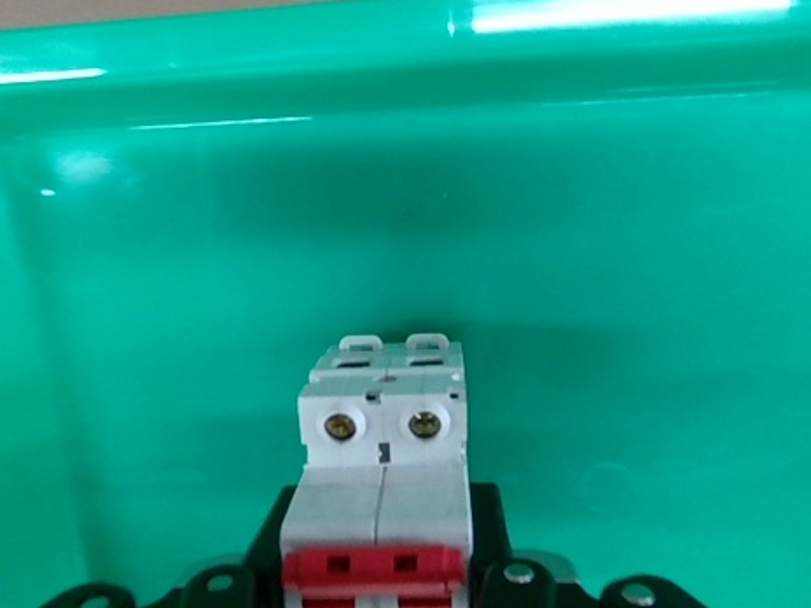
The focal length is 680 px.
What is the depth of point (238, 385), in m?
0.202
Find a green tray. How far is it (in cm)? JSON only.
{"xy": [707, 252], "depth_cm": 17.4}
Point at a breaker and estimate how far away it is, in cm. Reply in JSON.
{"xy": [381, 525], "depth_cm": 12.2}
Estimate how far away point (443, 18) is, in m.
0.139
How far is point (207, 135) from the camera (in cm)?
18.4
